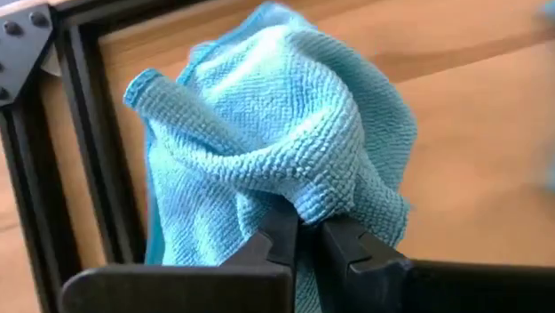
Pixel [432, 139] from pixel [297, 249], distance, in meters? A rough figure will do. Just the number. 0.16
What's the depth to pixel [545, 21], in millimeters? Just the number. 188
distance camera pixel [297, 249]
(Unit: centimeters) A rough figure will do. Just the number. 7
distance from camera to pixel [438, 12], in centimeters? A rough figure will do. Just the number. 20
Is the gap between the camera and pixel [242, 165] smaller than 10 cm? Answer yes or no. Yes.
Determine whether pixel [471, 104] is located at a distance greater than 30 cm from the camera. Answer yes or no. No.
